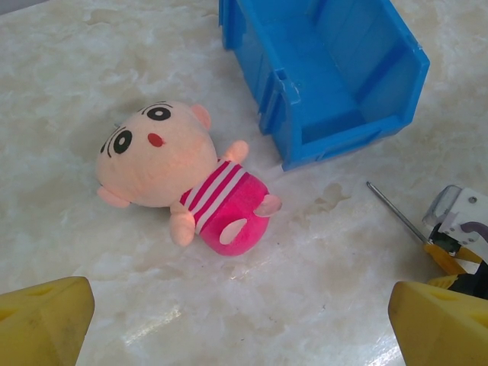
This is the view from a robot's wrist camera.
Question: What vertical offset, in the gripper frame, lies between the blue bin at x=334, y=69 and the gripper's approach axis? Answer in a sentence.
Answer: The vertical component of the blue bin's offset from the gripper axis, in the wrist image, is 3.5 cm up.

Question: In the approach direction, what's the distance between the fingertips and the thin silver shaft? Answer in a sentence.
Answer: Counting only the direction the gripper points, the thin silver shaft is ahead of the jaw tips by 26.2 cm.

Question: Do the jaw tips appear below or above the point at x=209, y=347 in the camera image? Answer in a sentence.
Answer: In the camera image, the jaw tips are above the point at x=209, y=347.

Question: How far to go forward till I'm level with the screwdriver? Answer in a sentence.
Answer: Only counting the approach direction, the screwdriver is forward of the fingertip plane by 19.2 cm.

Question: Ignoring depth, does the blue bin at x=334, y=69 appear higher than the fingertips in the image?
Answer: Yes.

